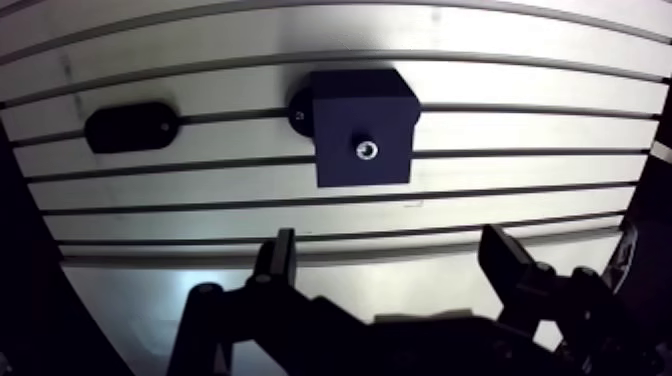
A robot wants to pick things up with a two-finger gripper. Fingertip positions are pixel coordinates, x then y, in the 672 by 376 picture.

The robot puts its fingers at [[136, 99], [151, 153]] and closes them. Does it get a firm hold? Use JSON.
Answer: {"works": true}

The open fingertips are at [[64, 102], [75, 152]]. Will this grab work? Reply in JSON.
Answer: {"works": false, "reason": "misses"}

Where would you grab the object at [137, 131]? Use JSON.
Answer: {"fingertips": [[125, 100], [133, 153]]}

